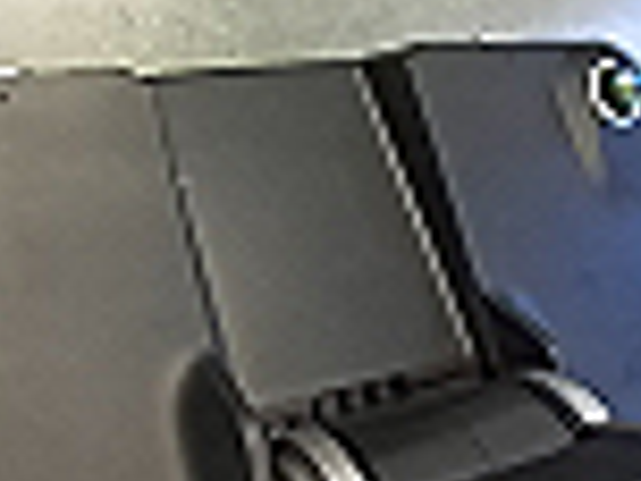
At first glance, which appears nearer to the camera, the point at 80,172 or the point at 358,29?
the point at 80,172

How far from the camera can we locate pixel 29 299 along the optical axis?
1.378 ft

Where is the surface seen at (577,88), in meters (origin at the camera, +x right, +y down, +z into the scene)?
(0.201, -0.120, 0.620)

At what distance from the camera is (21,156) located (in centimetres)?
43.9

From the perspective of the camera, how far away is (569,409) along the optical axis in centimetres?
43.3

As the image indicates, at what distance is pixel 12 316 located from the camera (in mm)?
415

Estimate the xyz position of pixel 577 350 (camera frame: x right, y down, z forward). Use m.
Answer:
(0.181, 0.078, 0.555)

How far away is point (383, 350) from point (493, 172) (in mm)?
158

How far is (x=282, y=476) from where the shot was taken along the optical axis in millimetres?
391

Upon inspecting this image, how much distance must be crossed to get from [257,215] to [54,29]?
0.395 metres

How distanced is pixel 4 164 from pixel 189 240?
0.116 meters

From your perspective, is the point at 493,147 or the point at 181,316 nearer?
the point at 181,316

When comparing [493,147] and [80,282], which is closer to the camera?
[80,282]

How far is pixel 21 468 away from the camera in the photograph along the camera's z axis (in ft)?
1.303

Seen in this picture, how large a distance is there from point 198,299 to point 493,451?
185 mm

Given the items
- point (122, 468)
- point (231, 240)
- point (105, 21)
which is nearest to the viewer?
point (122, 468)

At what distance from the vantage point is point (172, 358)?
43.4 centimetres

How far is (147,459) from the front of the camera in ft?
1.358

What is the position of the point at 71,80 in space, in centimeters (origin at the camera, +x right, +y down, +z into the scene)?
(-15.3, -9.8, 46.2)

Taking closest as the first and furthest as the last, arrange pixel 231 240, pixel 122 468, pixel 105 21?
pixel 122 468, pixel 231 240, pixel 105 21

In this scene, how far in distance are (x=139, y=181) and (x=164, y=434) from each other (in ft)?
0.497

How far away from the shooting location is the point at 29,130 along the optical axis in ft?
1.458

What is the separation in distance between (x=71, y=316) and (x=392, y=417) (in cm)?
18.7
